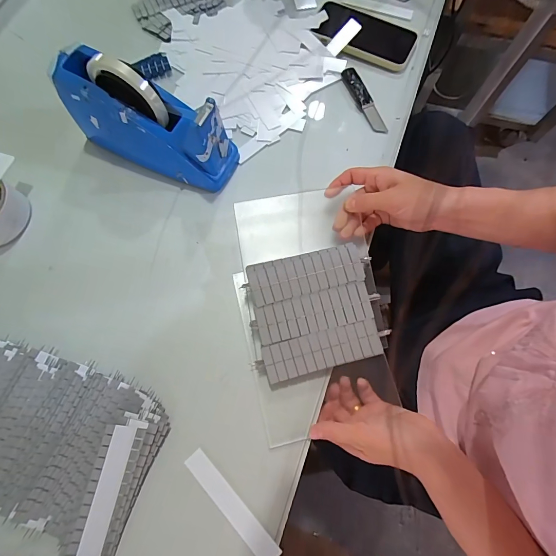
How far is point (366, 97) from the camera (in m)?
0.470
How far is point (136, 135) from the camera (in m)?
0.367
